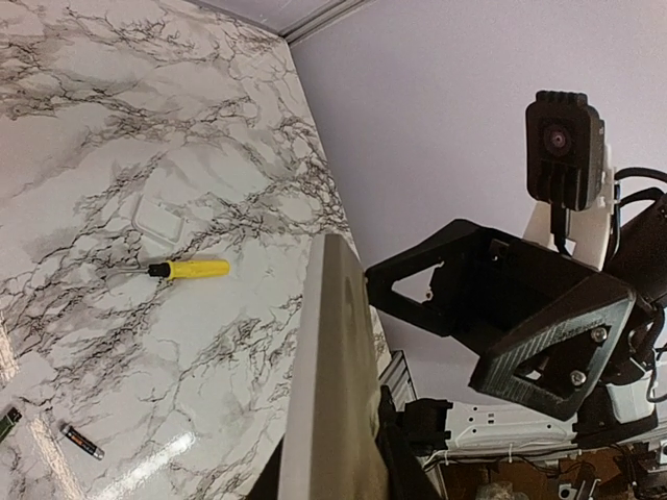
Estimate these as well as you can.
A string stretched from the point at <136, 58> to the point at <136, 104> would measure 6.9 centimeters.
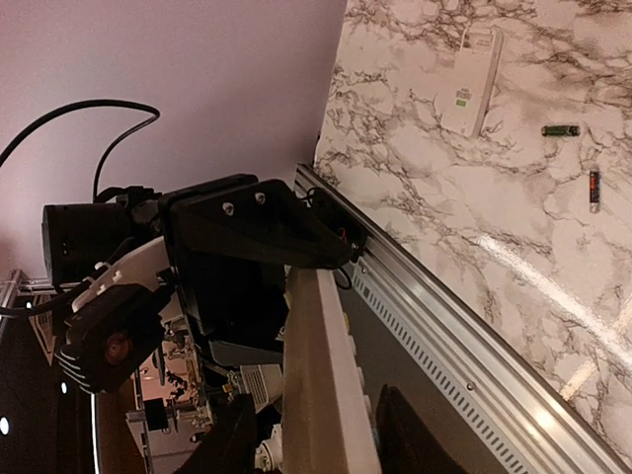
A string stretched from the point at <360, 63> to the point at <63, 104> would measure 58.3 centimeters.
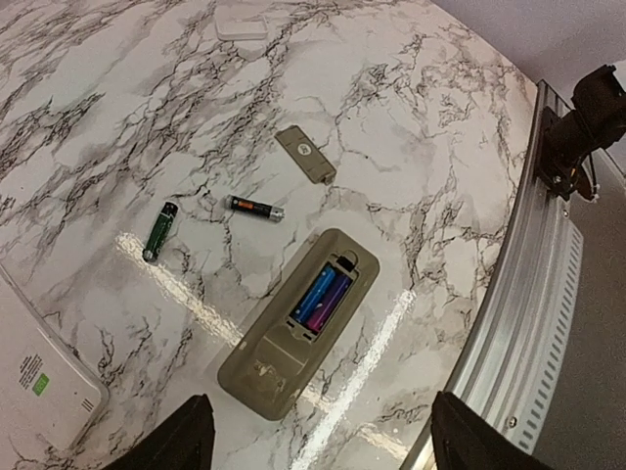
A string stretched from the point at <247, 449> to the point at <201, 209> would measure 16.7 centimeters.
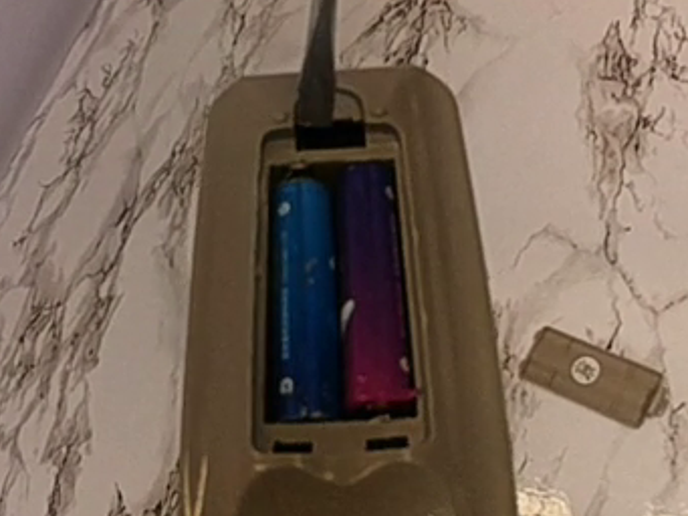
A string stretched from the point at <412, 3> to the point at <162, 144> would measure 19.3 centimeters.
